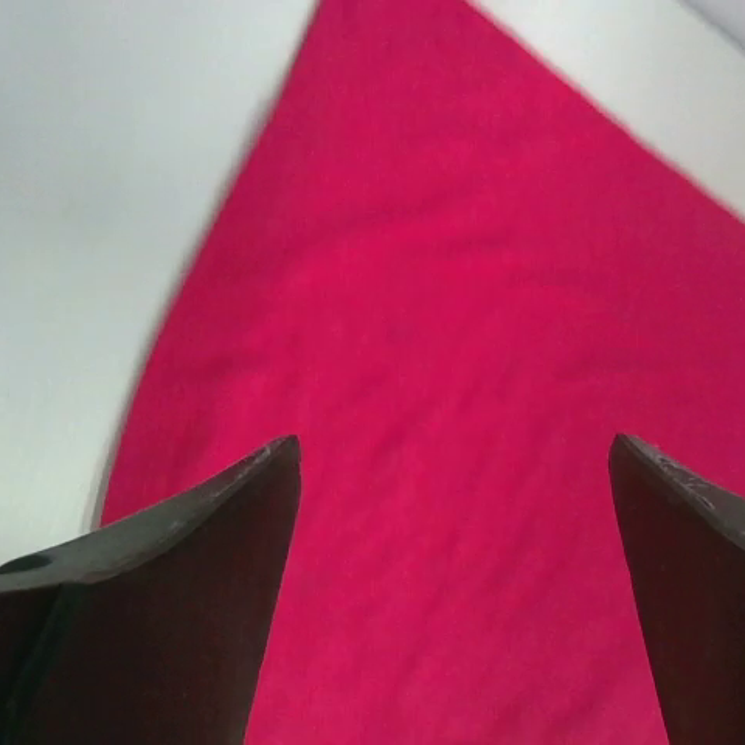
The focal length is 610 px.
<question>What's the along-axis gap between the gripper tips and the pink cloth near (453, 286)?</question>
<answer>0.133 meters or so.</answer>
